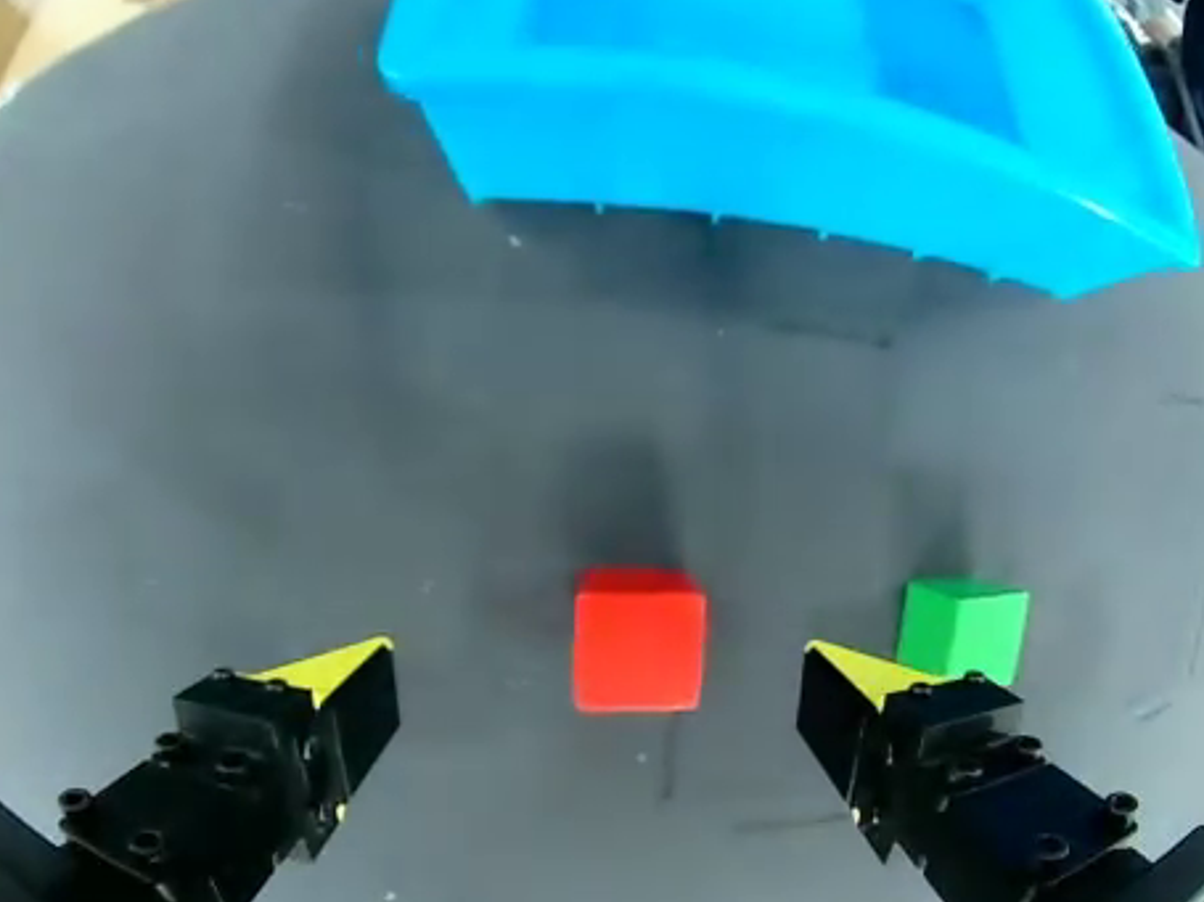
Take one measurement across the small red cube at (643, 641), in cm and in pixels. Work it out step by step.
Real size ≈ 2.9 cm
Edge pixels: (575, 641), (702, 641)
Apparent size = 702 - 575 = 127 px
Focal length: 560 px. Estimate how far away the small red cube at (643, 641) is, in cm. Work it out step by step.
Distance from the camera = focal length · real size / apparent size = 560 · 2.9 / 127 = 12.8 cm
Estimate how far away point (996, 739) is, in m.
0.051
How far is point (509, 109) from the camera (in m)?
0.103
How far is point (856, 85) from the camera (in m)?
0.154
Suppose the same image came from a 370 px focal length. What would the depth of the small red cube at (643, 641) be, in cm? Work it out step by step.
Distance from the camera = focal length · real size / apparent size = 370 · 2.9 / 127 = 8.4 cm
